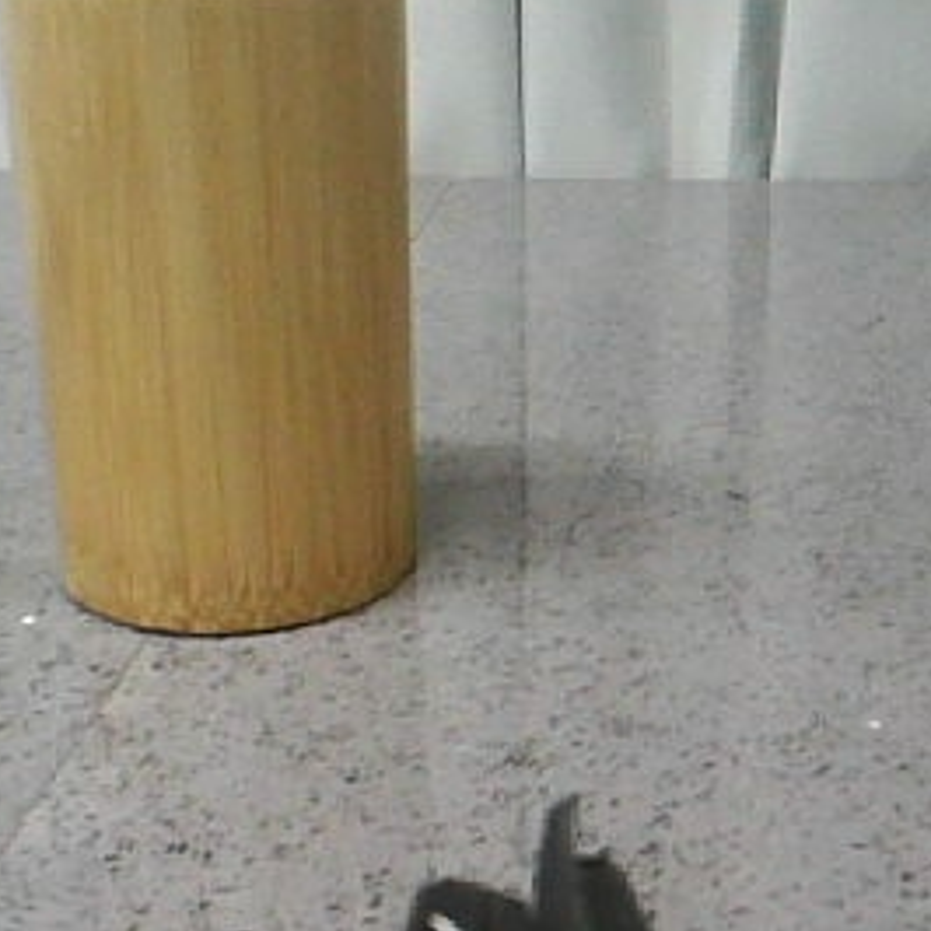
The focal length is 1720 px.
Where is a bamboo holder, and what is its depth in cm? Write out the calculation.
Position in the image: (211, 162)
Edge pixels: (37, 296), (408, 284)
Size in pixels = sqrt((408 - 37)^2 + (296 - 284)^2) = 371 px
True size ≈ 7.4 cm
Distance = focal length * true size / size in pixels = 1720 * 7.4 / 371 = 34.3 cm
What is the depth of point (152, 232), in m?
0.327
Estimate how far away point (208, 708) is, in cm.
33.4
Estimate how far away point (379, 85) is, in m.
0.337
